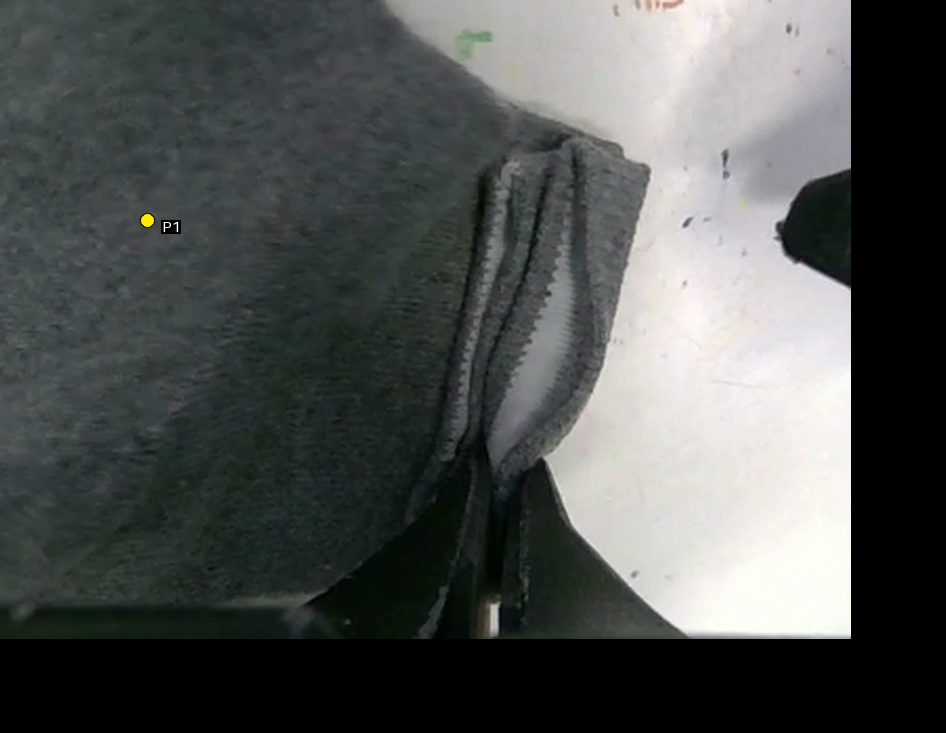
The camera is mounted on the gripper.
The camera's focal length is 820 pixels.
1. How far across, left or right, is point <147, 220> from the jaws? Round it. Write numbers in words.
five centimetres to the left
